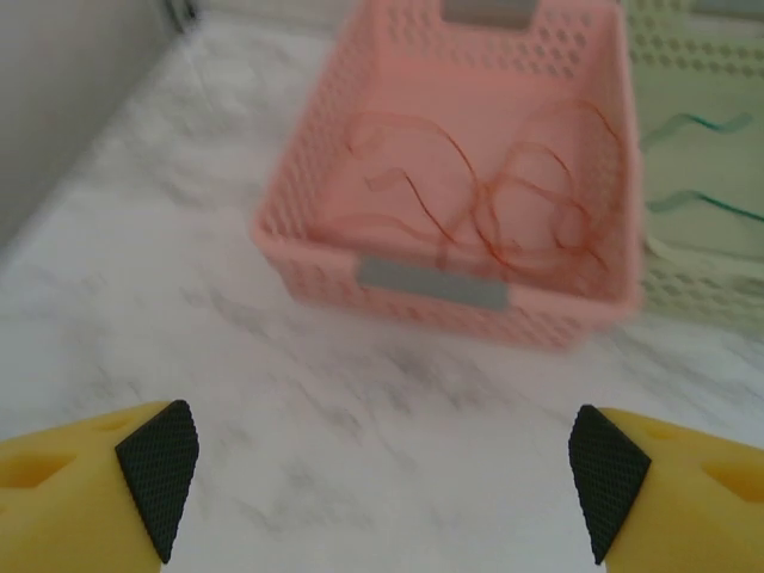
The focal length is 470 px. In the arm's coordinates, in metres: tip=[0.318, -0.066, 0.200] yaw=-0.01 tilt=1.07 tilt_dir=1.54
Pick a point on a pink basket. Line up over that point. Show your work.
Pink basket: pixel (435, 287)
Spot straight below the gripper: (374, 523)
Gap right in the picture ≈ 0.027 m
Gap up in the picture ≈ 0.102 m
Picture right, in the arm's axes = (cos(yaw), sin(yaw)) = (cos(-0.01), sin(-0.01)) = (1.000, -0.010)
Picture up, in the arm's axes = (-sin(yaw), cos(yaw)) = (0.010, 1.000)
Move = gap right * picture right + gap up * picture up = 0.027 * (1.000, -0.010) + 0.102 * (0.010, 1.000) = (0.028, 0.102) m
Goal = tip + move = (0.318, -0.066) + (0.028, 0.102) = (0.346, 0.036) m
Length of the move = sqrt(0.028^2 + 0.102^2) = 0.106 m
Lined up before the move (within 0.02 m)? 0.106 >= 0.02, so no
